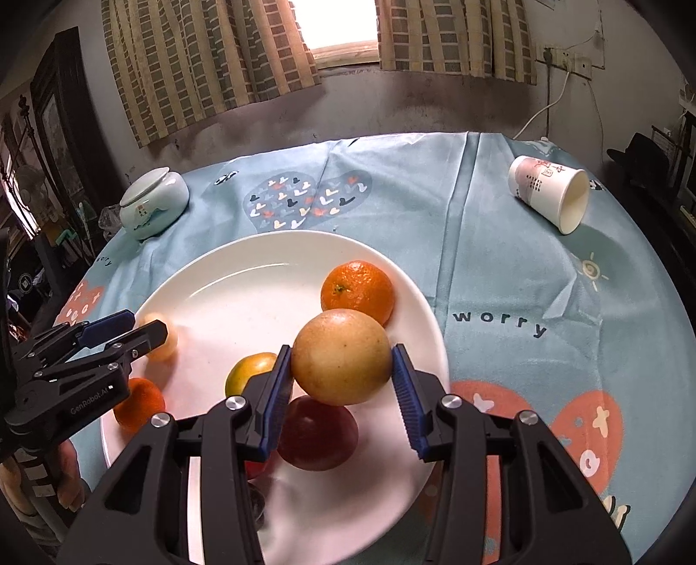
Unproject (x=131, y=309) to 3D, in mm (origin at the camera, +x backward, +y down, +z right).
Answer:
(-243, 30, -253)

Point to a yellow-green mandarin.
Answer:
[250, 373]

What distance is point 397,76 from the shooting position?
0.65 metres

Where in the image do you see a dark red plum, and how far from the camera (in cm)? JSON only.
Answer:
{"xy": [317, 434], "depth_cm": 10.4}

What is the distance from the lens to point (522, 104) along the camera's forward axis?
0.59 meters

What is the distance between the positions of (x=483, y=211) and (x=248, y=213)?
0.27 m

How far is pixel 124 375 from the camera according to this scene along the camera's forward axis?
11.2cm

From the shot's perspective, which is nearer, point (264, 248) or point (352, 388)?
point (352, 388)

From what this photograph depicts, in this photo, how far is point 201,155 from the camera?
0.95 meters

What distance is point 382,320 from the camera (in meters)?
0.16

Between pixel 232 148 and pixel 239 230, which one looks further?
pixel 232 148

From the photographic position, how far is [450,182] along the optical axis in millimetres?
290

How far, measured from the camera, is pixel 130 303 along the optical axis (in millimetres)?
250

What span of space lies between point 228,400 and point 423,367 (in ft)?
0.33

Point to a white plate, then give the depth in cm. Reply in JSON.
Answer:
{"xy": [260, 243], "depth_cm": 23.0}

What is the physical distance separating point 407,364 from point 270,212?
26.6 centimetres

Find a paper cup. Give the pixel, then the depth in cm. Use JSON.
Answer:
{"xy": [550, 193], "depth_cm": 18.9}

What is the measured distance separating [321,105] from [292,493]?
3.216 feet

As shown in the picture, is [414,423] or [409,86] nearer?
[414,423]

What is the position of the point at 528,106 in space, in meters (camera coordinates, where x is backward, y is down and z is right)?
(-0.583, -0.593, 0.615)

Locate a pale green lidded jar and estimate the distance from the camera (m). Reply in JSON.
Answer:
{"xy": [152, 204], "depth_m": 0.325}

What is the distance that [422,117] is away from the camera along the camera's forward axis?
29.21 inches

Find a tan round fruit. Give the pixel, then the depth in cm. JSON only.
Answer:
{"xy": [342, 356], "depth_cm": 10.4}
